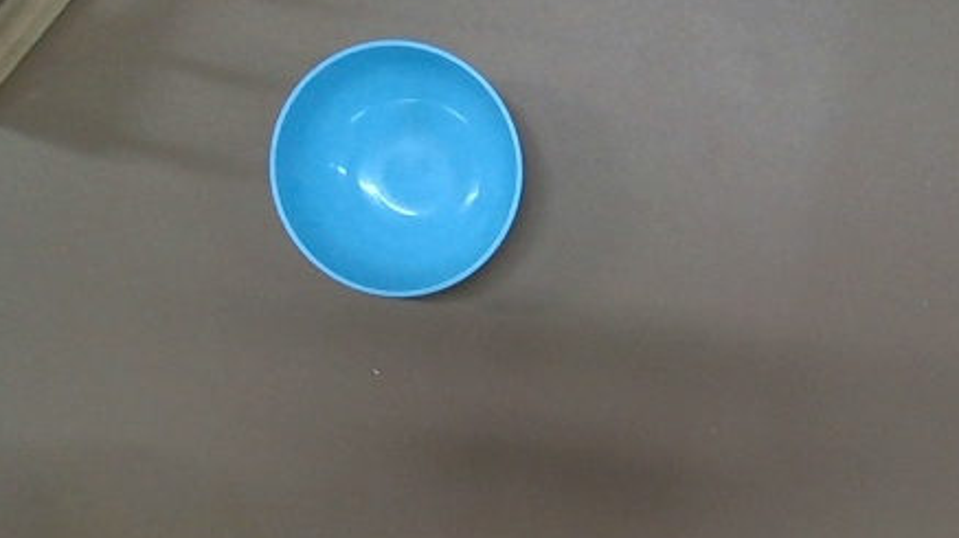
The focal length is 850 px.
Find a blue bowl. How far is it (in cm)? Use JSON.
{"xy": [396, 143], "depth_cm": 48.7}
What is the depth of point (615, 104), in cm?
49.5
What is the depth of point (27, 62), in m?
0.503
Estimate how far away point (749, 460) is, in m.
0.516
